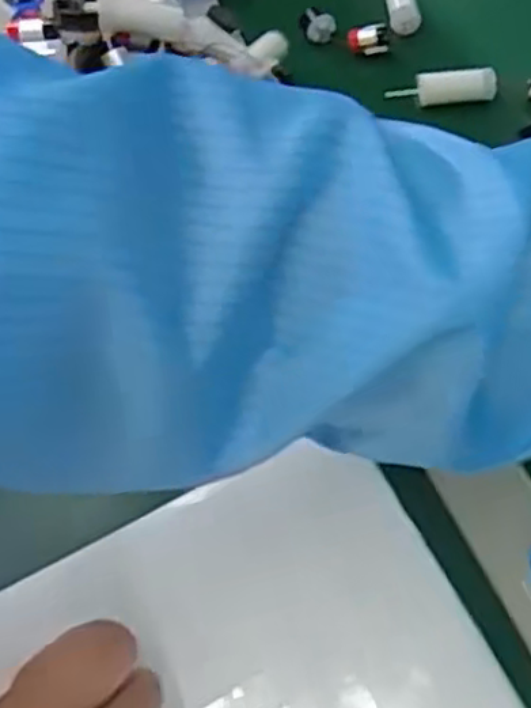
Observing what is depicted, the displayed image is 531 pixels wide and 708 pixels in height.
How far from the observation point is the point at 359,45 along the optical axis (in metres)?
0.58

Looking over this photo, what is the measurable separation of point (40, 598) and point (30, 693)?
10.1 centimetres

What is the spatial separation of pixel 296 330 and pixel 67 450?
74 millimetres

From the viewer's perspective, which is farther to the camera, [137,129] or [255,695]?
[255,695]

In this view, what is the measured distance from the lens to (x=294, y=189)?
0.24m

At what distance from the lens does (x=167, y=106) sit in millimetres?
226

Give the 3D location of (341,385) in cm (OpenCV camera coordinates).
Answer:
(2.3, 0.9, 26.0)

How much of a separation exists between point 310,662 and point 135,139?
31.5 centimetres

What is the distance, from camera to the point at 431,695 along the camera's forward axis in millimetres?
456

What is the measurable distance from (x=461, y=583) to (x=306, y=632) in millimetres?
106

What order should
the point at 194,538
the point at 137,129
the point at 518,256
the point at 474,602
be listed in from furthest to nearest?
the point at 194,538, the point at 474,602, the point at 518,256, the point at 137,129

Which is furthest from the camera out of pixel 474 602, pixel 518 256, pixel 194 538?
pixel 194 538

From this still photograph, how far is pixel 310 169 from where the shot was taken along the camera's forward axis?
0.804 feet

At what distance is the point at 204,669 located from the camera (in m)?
0.44

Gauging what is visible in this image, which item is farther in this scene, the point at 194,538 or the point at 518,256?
the point at 194,538

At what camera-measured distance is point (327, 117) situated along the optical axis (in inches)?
9.88

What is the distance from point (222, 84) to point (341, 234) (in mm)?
54

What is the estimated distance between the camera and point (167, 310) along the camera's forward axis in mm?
229

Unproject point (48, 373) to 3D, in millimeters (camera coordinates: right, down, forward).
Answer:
(-56, 4, 238)

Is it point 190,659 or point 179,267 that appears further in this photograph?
point 190,659

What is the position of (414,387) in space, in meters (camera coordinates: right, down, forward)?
(0.047, 0.010, 0.271)

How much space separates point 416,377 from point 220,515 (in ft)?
0.60

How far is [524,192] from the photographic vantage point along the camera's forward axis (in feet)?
0.90
